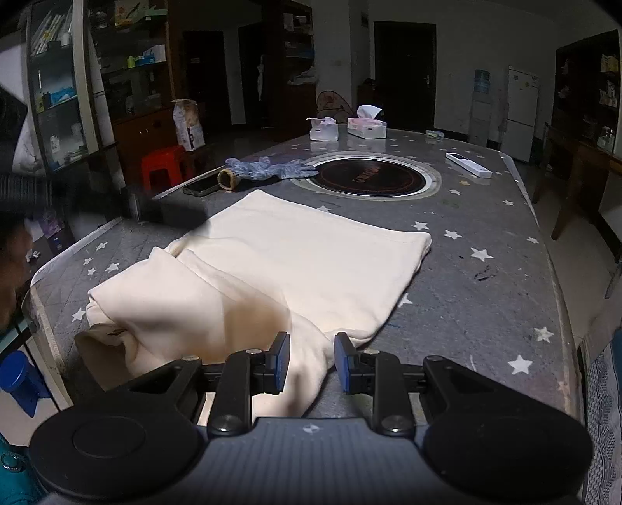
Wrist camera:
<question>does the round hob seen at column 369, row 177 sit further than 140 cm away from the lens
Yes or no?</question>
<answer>no</answer>
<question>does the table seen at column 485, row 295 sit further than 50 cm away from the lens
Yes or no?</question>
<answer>no</answer>
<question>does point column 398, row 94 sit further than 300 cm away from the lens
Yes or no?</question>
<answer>yes</answer>
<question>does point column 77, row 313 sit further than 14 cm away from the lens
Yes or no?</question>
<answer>yes</answer>
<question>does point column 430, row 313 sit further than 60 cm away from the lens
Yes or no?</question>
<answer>no</answer>
